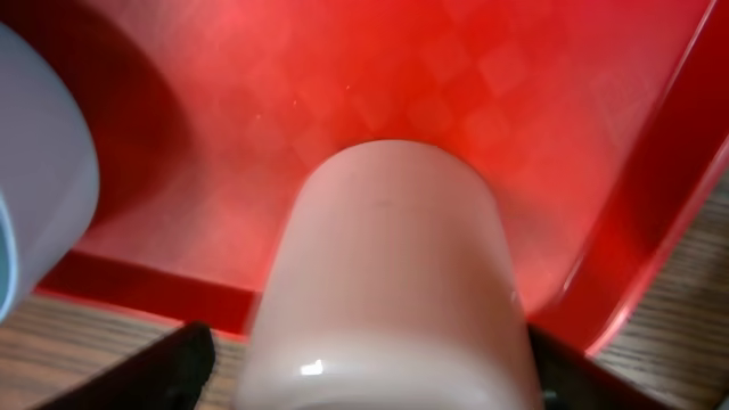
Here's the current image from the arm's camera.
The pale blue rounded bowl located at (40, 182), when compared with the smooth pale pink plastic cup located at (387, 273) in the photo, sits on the left.
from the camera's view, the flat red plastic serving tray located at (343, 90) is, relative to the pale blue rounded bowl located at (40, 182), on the right.
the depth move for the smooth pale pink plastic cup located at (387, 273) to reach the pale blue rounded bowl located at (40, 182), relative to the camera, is farther
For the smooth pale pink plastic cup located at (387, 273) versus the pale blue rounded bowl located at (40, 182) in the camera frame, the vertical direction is down.
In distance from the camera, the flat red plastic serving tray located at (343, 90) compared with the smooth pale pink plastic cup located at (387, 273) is farther.
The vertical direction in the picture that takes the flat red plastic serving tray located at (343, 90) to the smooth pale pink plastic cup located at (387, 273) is down.
